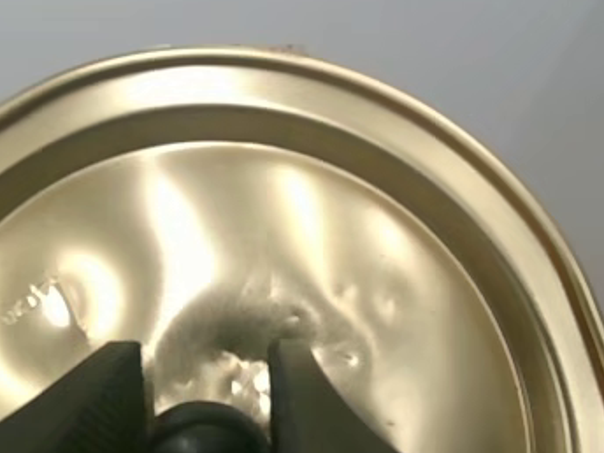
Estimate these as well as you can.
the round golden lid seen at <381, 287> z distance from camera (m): 0.150
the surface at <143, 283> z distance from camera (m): 0.146
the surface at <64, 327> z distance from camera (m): 0.144
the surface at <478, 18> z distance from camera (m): 0.454
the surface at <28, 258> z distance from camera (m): 0.147
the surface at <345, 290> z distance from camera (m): 0.150
